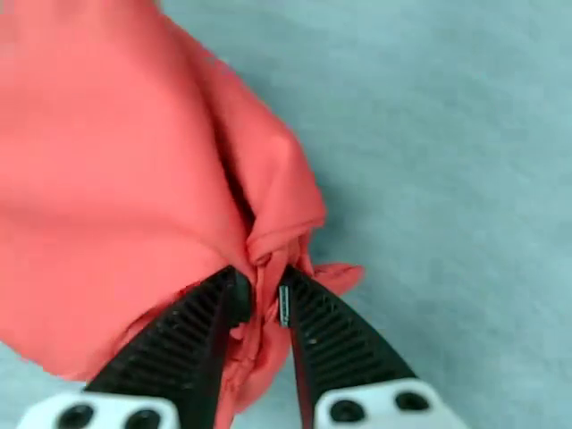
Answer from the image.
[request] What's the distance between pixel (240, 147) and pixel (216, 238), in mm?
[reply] 30 mm
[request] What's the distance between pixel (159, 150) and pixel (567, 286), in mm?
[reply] 213 mm
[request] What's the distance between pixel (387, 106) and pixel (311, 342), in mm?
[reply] 138 mm
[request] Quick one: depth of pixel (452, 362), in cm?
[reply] The camera is 21.3 cm from pixel (452, 362).
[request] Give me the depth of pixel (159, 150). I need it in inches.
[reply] Its depth is about 5.0 in.
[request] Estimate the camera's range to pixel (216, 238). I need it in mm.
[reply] The camera is 128 mm from pixel (216, 238).
